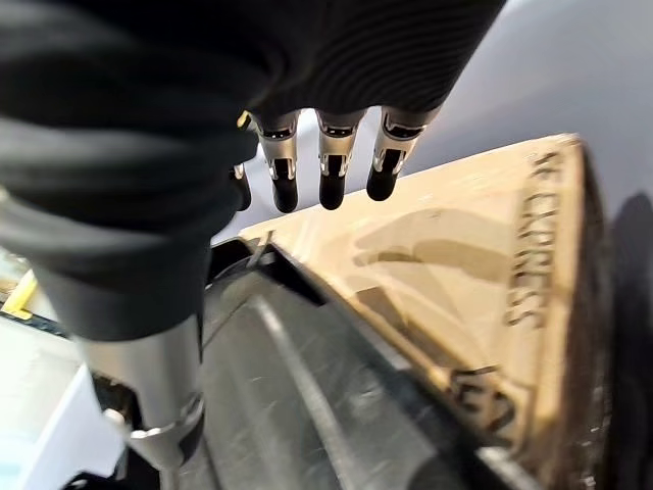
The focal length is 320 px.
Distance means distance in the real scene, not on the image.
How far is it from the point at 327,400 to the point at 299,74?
97 millimetres

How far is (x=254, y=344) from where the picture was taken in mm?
149

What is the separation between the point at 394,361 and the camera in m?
0.10

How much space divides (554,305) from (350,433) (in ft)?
0.27

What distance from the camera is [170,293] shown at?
6.1 cm

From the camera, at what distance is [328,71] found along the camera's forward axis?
0.07 metres

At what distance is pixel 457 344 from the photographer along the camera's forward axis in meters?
0.12

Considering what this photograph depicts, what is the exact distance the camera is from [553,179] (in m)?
0.14

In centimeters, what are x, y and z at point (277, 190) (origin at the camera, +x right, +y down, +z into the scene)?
(-1.7, -3.5, 15.9)

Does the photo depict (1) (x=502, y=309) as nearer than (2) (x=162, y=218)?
No

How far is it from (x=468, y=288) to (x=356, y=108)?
0.09 metres

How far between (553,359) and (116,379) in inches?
4.86

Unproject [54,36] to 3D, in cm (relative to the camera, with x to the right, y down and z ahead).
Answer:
(-2.9, -2.5, 3.6)

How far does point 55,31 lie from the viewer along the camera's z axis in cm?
3.6

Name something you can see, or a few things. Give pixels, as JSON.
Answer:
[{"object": "cardboard", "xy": [481, 265]}]

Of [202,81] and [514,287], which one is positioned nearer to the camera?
[202,81]

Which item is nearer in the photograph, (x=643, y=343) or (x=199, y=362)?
(x=199, y=362)

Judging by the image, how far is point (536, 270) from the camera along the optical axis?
0.12m
